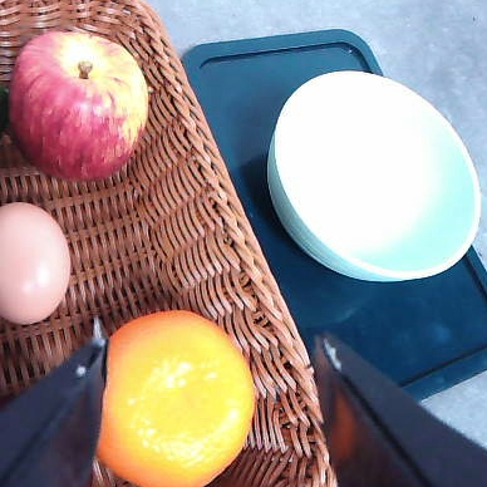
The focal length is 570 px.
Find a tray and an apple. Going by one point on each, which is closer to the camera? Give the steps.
Tray: at (433, 330), depth ≈ 37.7 cm
Apple: at (79, 88), depth ≈ 27.2 cm
Compare the depths: 27.2 < 37.7
Closer to the camera: apple
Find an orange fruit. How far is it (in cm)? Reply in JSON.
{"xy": [180, 383], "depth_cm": 24.4}
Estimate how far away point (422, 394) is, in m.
0.35
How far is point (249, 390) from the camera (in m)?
0.26
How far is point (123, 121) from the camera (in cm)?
28.7
